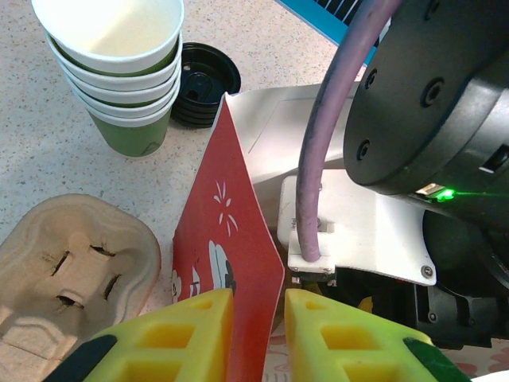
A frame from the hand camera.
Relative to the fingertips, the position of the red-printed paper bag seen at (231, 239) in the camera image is higher.
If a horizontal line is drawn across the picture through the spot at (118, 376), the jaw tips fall above it.
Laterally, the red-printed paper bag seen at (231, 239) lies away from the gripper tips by 1.1 cm left.
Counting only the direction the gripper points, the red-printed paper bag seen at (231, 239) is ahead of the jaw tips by 2.8 cm.
